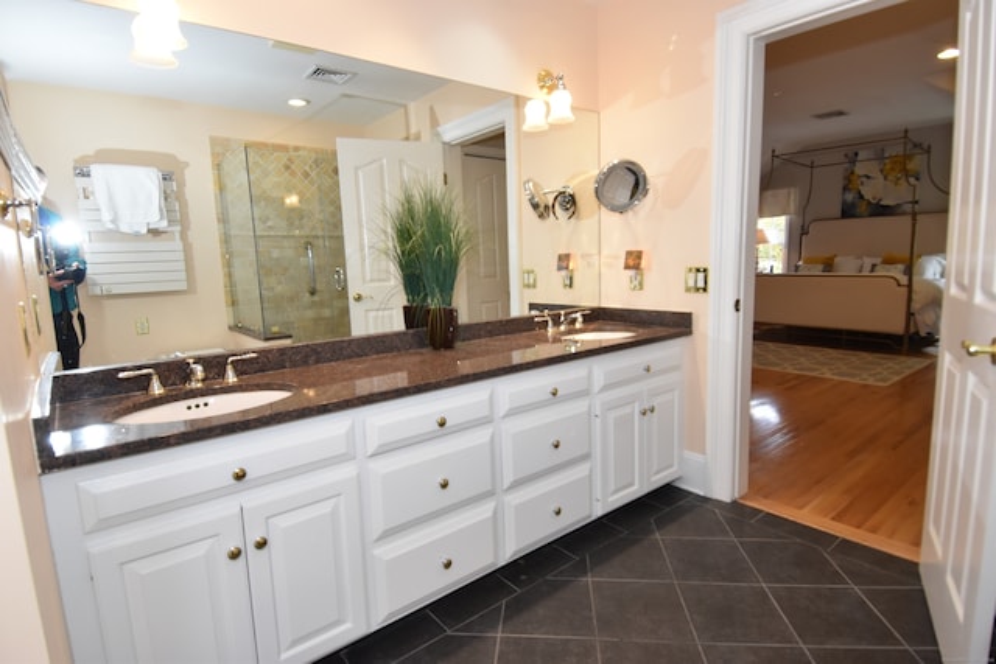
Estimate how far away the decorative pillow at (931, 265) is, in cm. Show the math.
Edge pixels: (916, 266), (946, 266)
Physical size: about 34.3 cm
Size in pixels = 946 - 916 = 30 px
Focal length: about 530 px
Distance from the camera = focal length * physical size / size in pixels = 530 * 34.3 / 30 = 606.0 cm
